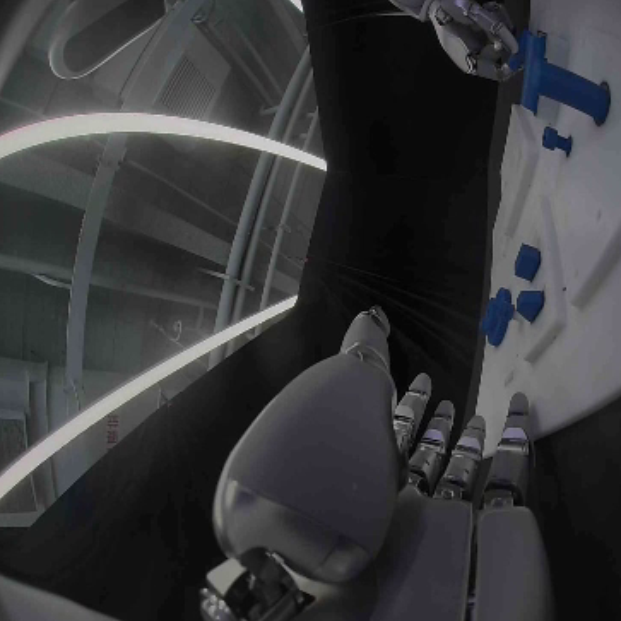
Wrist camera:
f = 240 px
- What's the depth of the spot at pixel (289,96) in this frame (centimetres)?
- 286.4 centimetres.
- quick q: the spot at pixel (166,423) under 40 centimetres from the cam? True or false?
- False.
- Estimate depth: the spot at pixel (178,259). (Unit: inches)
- 88.9 inches.
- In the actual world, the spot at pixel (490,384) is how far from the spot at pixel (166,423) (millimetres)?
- 1048 millimetres.
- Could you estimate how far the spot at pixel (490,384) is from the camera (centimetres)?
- 18.3 centimetres.
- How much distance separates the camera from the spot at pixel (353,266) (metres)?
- 1.463 metres.
